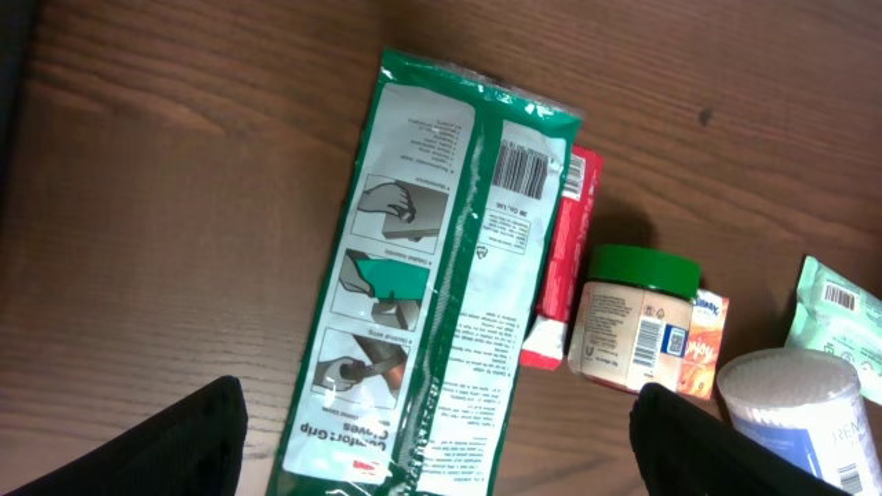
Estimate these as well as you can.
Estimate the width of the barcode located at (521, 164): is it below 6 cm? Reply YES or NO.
YES
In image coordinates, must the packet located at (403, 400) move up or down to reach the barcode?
up
